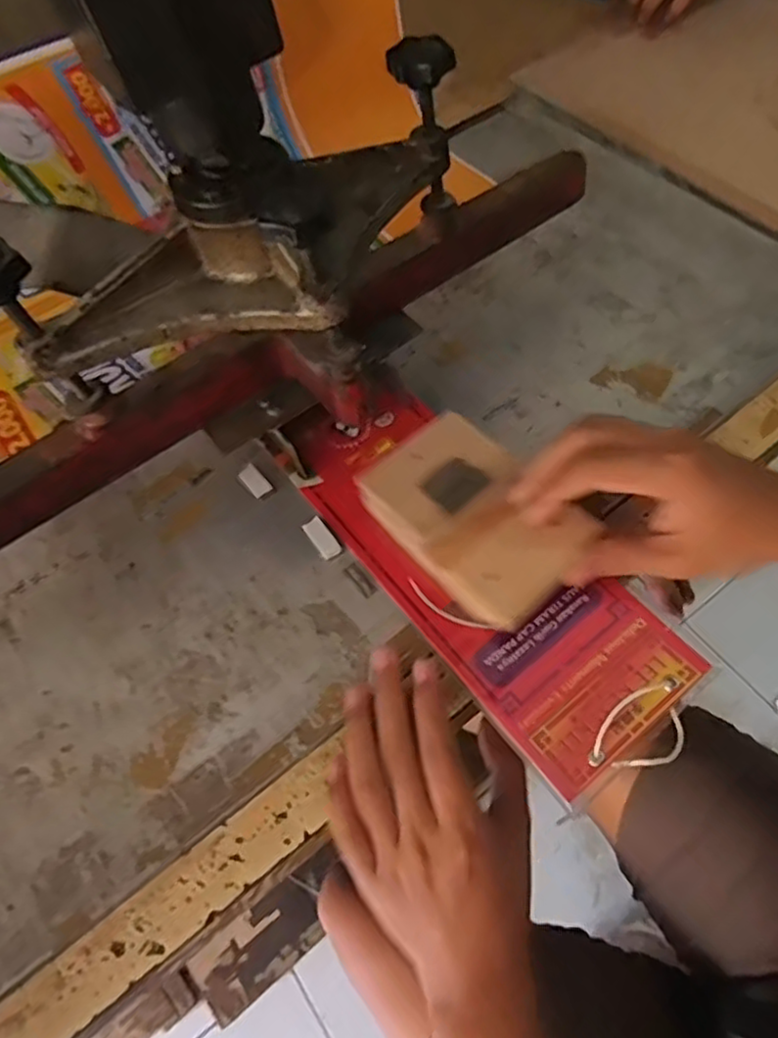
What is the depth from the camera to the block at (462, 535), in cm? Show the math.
Edge pixels: (396, 446), (556, 590)
Real size across the view ~ 12.8 cm
Size in the image = sqrt((556 - 396)**2 + (590 - 446)**2) = 215 px
Focal length ~ 670 px
Depth = focal length * real size / size in the image = 670 * 12.8 / 215 = 39.9 cm
